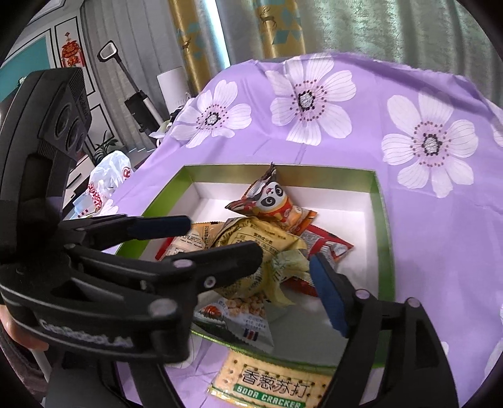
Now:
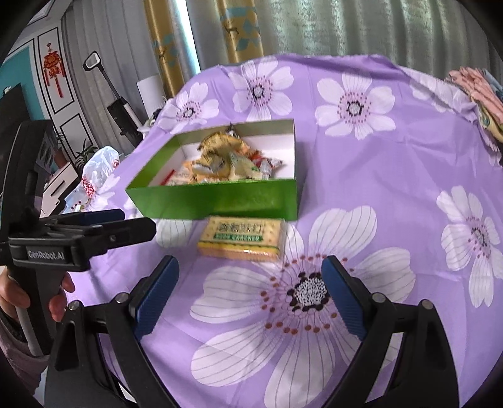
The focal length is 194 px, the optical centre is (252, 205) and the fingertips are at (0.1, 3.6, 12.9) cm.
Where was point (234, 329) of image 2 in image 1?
out of view
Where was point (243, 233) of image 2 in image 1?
[278, 393]
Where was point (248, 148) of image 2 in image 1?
[297, 214]
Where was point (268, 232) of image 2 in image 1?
[316, 396]
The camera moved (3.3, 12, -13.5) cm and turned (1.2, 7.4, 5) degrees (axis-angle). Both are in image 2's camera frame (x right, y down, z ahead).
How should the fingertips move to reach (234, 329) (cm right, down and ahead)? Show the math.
Same point in image 1: out of view, so can't triangulate
Depth by eye ≈ 16.1 cm
Right of the camera ≈ -1.8 cm
Down from the camera ≈ 12.2 cm
From the fingertips = (right, down, depth) - fingertips = (-1.8, 12.2, 16.1) - (0.1, 3.6, 12.9) = (-1.9, 8.6, 3.2) cm
Is that point where the fingertips would close? no
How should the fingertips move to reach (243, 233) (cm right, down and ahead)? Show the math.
Same point in image 1: (278, 393)
Lens distortion: too large to triangulate
Depth by eye ≈ 23.3 cm
Right of the camera = (x - centre x) · depth / focal length = (243 - 252) · 23.3 / 194 = -1.1 cm
Down from the camera = (y - centre y) · depth / focal length = (233 - 205) · 23.3 / 194 = 3.4 cm
From the fingertips = (right, down, depth) - fingertips = (-1.1, 3.4, 23.3) - (0.1, 3.6, 12.9) = (-1.2, -0.2, 10.4) cm
Is that point where the fingertips would close? no
